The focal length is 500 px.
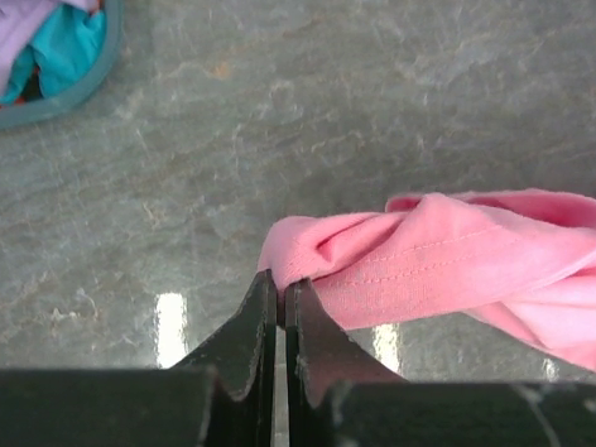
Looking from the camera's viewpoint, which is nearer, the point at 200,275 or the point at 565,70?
the point at 200,275

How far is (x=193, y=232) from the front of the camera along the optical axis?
16.47 inches

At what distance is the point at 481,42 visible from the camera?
47.3 cm

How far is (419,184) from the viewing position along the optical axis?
0.45m

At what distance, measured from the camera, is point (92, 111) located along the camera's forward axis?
42.1cm

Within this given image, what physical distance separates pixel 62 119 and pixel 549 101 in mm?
447

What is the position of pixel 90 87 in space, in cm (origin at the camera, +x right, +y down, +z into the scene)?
(-14.8, -9.7, 34.6)

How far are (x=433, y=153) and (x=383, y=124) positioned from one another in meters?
0.05

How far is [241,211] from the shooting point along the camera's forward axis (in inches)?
16.75

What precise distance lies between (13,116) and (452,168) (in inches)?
14.14

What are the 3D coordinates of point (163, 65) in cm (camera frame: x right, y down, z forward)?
(-11.9, -14.0, 43.3)

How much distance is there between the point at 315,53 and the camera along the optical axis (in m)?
0.45

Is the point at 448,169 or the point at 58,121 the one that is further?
the point at 448,169

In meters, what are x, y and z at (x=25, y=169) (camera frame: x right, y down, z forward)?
(-0.229, -0.045, 0.408)

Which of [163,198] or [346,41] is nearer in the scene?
[163,198]

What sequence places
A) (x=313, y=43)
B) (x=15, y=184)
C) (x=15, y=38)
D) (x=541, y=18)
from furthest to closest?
(x=541, y=18) → (x=313, y=43) → (x=15, y=184) → (x=15, y=38)

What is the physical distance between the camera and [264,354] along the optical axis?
84 millimetres

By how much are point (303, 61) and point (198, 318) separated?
0.808 feet

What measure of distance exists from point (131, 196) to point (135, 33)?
0.15 m

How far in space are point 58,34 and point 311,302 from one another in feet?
1.12

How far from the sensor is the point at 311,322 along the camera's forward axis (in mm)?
100

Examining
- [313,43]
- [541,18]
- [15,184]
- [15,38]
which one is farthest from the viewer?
[541,18]

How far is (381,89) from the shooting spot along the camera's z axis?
17.89 inches
